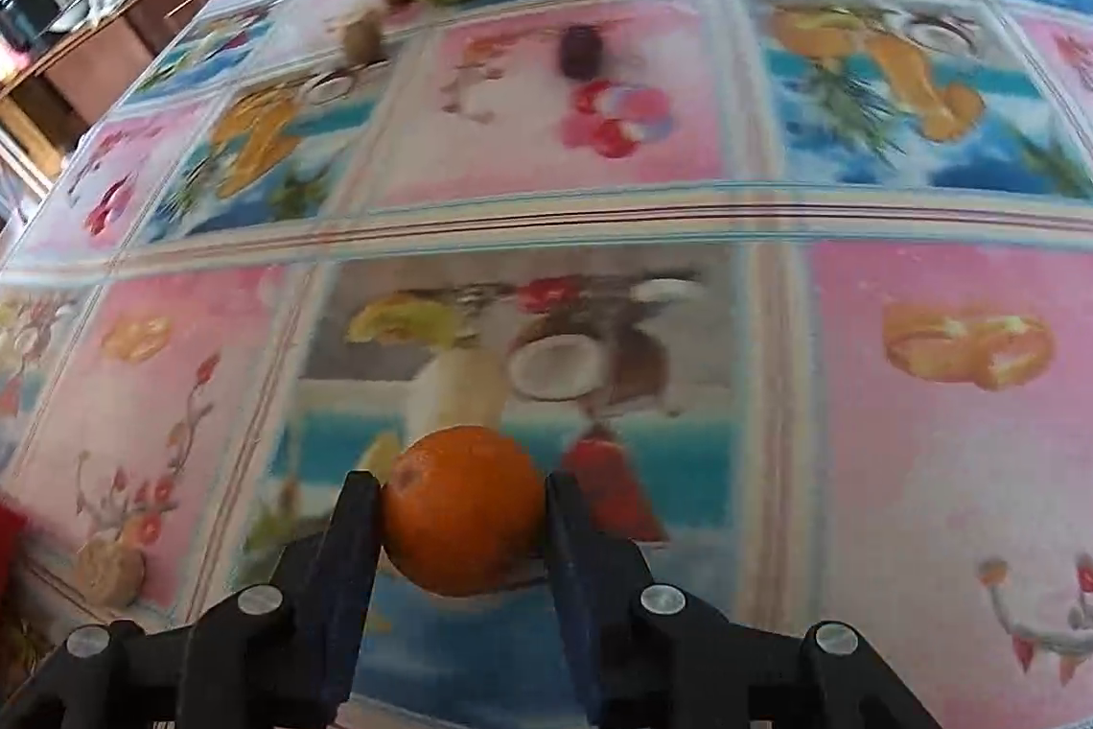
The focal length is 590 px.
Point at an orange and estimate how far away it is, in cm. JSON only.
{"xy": [465, 489], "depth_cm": 10.3}
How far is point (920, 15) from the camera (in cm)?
16.1
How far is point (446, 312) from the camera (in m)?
0.162
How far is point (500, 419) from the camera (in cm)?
13.9
